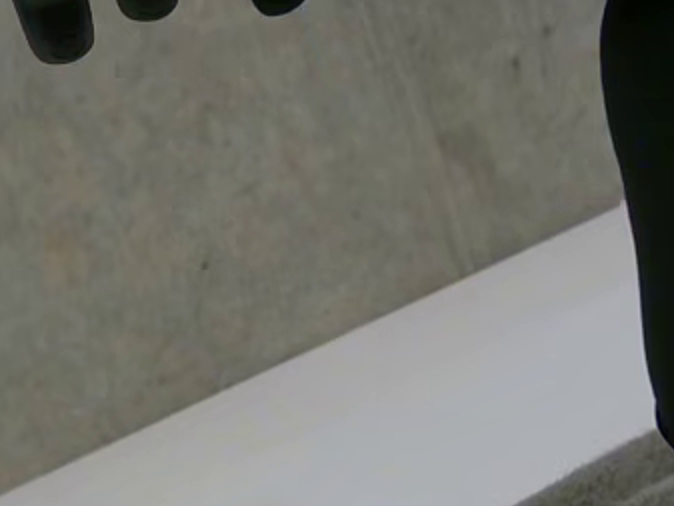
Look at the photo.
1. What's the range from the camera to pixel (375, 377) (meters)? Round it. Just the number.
0.55
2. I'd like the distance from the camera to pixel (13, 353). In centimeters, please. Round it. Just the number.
59
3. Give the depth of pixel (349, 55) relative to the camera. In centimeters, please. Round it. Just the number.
64
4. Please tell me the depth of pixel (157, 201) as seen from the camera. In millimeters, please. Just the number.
606
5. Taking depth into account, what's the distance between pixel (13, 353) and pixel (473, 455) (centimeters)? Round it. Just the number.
36
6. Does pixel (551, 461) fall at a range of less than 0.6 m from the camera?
yes
